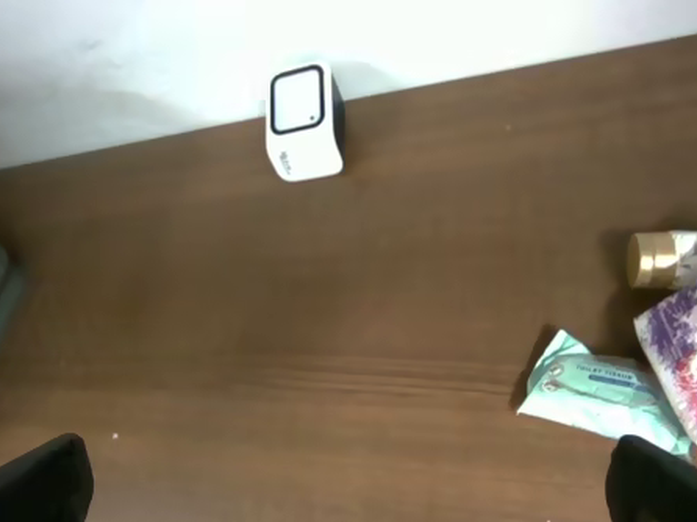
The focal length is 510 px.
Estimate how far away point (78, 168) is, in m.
0.867
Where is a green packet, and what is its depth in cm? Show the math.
Position in the image: (589, 391)
Endpoints: (602, 435), (622, 358)
Size in the image = sqrt((622 - 602)^2 + (435 - 358)^2) = 80 px
Real size: about 6.2 cm
Depth = focal length * real size / size in the image = 510 * 6.2 / 80 = 39.5 cm
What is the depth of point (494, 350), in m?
0.467
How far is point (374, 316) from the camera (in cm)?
52.8
